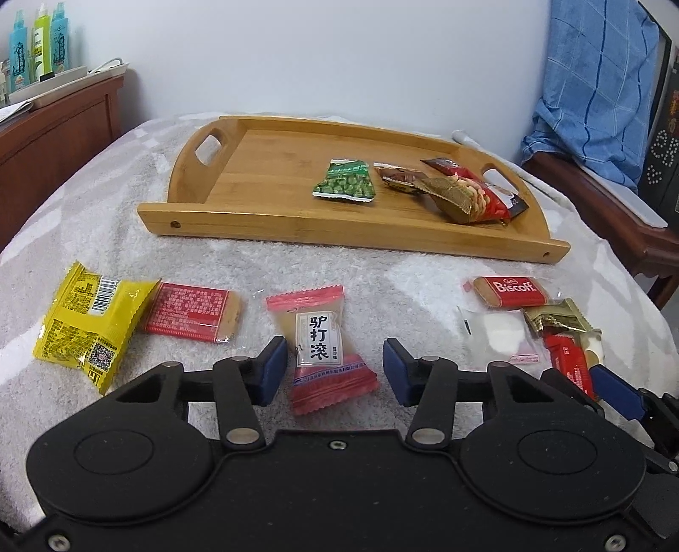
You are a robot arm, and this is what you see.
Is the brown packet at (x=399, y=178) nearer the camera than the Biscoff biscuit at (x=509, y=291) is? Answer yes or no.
no
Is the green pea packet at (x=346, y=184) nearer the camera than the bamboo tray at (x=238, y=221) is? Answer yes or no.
no
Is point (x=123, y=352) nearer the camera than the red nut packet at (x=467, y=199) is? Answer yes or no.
yes
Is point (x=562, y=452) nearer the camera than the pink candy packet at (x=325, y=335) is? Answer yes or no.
yes
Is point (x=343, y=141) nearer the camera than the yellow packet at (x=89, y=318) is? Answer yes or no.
no
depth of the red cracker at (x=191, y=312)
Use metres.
around 0.170 m
